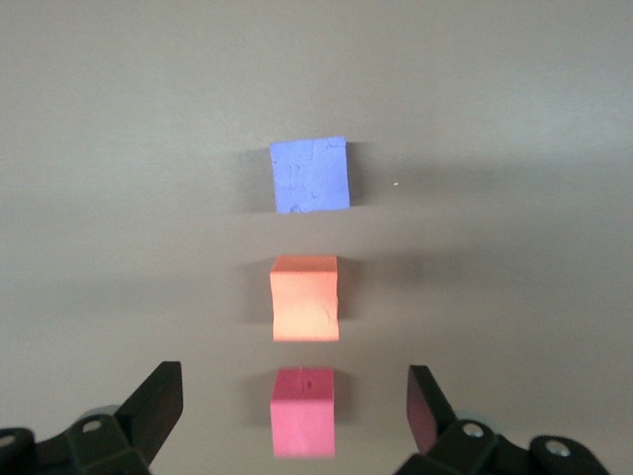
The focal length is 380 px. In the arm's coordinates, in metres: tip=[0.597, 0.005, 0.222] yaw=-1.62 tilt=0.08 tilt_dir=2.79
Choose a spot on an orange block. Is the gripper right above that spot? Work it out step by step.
Orange block: pixel (302, 279)
Going straight down, the gripper lands at: (312, 279)
Offset right in the picture ≈ -0.010 m
Offset up in the picture ≈ 0.001 m
Picture right, in the arm's axes = (cos(yaw), sin(yaw)) = (cos(-1.62), sin(-1.62)) = (-0.049, -0.999)
Picture up, in the arm's axes = (-sin(yaw), cos(yaw)) = (0.999, -0.049)
Move = offset right * picture right + offset up * picture up = -0.010 * (-0.049, -0.999) + 0.001 * (0.999, -0.049) = (0.001, 0.010) m
New position = tip + move = (0.597, 0.005) + (0.001, 0.010) = (0.598, 0.015) m
Distance to move = sqrt(0.001^2 + 0.010^2) = 0.010 m
Lined up (within 0.02 m)? 0.010 < 0.02, so yes
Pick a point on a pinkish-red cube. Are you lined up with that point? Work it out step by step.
Pinkish-red cube: pixel (302, 405)
Going straight down, the gripper lands at: (312, 279)
Offset right in the picture ≈ -0.013 m
Offset up in the picture ≈ -0.122 m
Picture right, in the arm's axes = (cos(yaw), sin(yaw)) = (cos(-1.62), sin(-1.62)) = (-0.049, -0.999)
Picture up, in the arm's axes = (-sin(yaw), cos(yaw)) = (0.999, -0.049)
Move = offset right * picture right + offset up * picture up = -0.013 * (-0.049, -0.999) + (-0.122) * (0.999, -0.049) = (-0.121, 0.019) m
New position = tip + move = (0.597, 0.005) + (-0.121, 0.019) = (0.476, 0.024) m
Distance to move = sqrt((-0.121)^2 + 0.019^2) = 0.122 m
Lined up (within 0.02 m)? 0.122 >= 0.02, so no
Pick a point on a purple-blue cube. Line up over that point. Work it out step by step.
Purple-blue cube: pixel (309, 167)
Going straight down, the gripper lands at: (312, 279)
Offset right in the picture ≈ -0.001 m
Offset up in the picture ≈ 0.097 m
Picture right, in the arm's axes = (cos(yaw), sin(yaw)) = (cos(-1.62), sin(-1.62)) = (-0.049, -0.999)
Picture up, in the arm's axes = (-sin(yaw), cos(yaw)) = (0.999, -0.049)
Move = offset right * picture right + offset up * picture up = -0.001 * (-0.049, -0.999) + 0.097 * (0.999, -0.049) = (0.097, -0.004) m
New position = tip + move = (0.597, 0.005) + (0.097, -0.004) = (0.694, 0.001) m
Distance to move = sqrt(0.097^2 + (-0.004)^2) = 0.097 m
Lined up already (within 0.02 m)? 0.097 >= 0.02, so no
